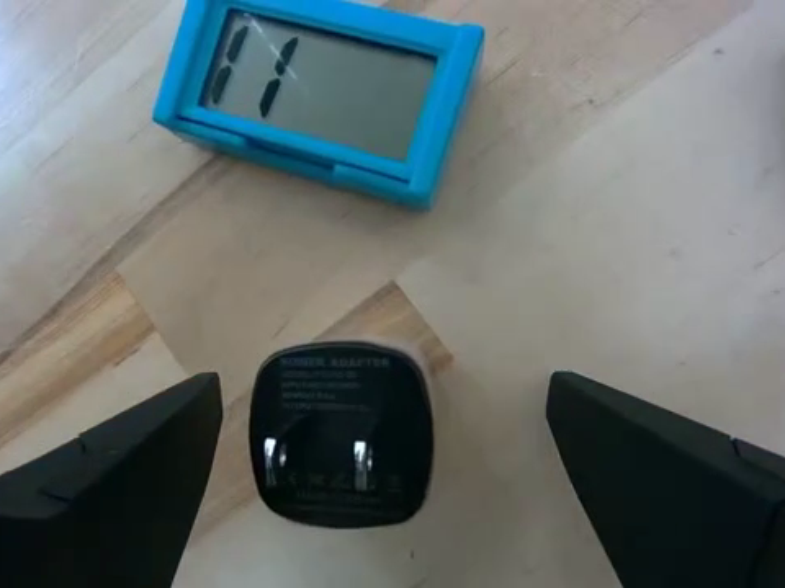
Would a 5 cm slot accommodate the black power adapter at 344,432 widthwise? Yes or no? Yes
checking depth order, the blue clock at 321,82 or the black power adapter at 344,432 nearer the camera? Going with the black power adapter.
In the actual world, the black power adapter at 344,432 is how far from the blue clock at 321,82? About 68 mm.
